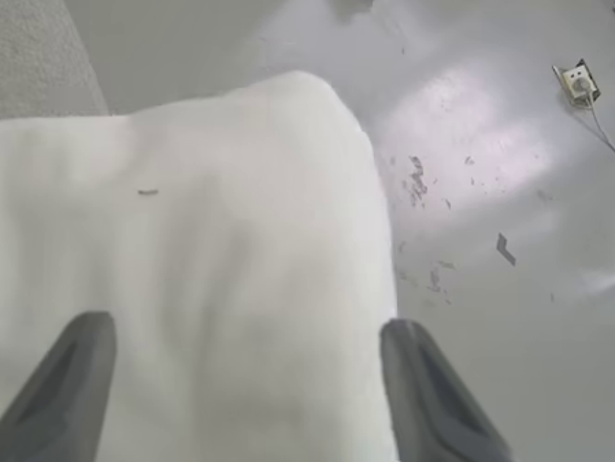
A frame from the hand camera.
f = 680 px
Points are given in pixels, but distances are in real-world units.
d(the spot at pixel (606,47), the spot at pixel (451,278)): 1.3 metres
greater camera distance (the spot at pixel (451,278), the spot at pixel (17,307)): the spot at pixel (451,278)
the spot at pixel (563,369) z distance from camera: 1.1 metres
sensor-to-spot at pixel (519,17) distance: 1.6 metres
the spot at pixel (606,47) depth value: 2.0 metres
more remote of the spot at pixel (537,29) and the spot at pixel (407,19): the spot at pixel (537,29)
